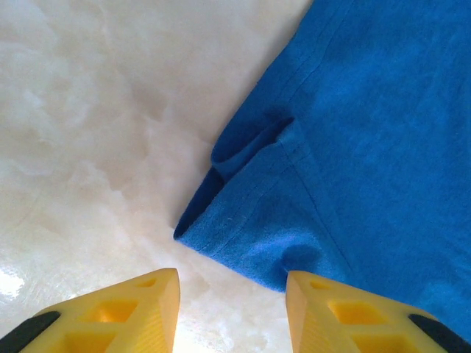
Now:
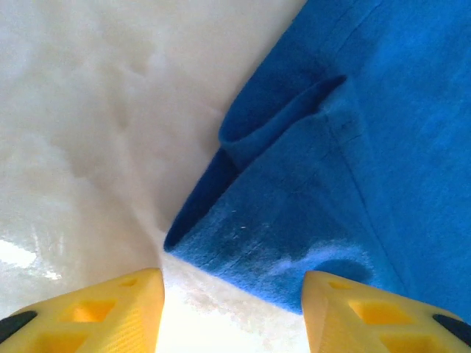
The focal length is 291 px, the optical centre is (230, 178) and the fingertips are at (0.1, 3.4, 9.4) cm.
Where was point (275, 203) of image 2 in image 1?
[250, 203]
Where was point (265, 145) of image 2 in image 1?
[242, 165]
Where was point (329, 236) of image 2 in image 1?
[288, 226]
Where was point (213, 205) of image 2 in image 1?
[209, 205]
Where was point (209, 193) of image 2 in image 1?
[204, 198]
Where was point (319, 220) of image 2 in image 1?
[281, 217]
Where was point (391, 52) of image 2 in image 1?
[325, 100]
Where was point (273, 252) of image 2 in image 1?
[250, 237]
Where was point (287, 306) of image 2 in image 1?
[263, 282]
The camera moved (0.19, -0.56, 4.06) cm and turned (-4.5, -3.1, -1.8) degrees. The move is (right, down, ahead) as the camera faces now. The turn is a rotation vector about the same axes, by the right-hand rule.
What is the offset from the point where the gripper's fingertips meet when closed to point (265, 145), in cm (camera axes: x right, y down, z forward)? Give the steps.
Match in image 1: (242, 165)
Lens distortion: small
With the camera's turn undone = (242, 165) rotated by (4.5, 3.1, 1.8) degrees = (259, 143)
Disparity in x = 259 - 265 = -6 px, too small to triangulate
Depth by eye: about 9.2 cm
Right of the camera = (x - centre x) * depth / focal length = (265 - 230) * 9.2 / 291 = 1.1 cm
Down from the camera = (y - centre y) * depth / focal length = (145 - 178) * 9.2 / 291 = -1.0 cm
Offset = (right, down, depth) - fingertips = (1.1, -1.0, 9.2) - (0.1, 3.4, 9.4) = (1.0, -4.4, -0.2) cm
Between the fingers? no
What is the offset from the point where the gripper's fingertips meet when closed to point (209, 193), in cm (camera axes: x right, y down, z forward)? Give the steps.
Match in image 1: (204, 198)
Lens distortion: small
With the camera's turn undone = (204, 198) rotated by (4.5, 3.1, 1.8) degrees = (220, 175)
Disparity in y = 175 - 193 = -18 px
Pixels from centre = 175 - 178 = -3 px
Depth = (focal length * move down - pixels from centre * move ahead) / disparity = (291 * (-0.56) - (-3) * 4.06) / (-18) = (-162.96 - (-12.18)) / (-18) = -150.78 / (-18) = 8.4 cm
Right of the camera = (x - centre x) * depth / focal length = (209 - 230) * 8.4 / 291 = -0.6 cm
Down from the camera = (y - centre y) * depth / focal length = (193 - 178) * 8.4 / 291 = 0.4 cm
Offset = (right, down, depth) - fingertips = (-0.6, 0.4, 8.4) - (0.1, 3.4, 9.4) = (-0.7, -3.0, -1.0) cm
Between the fingers? no
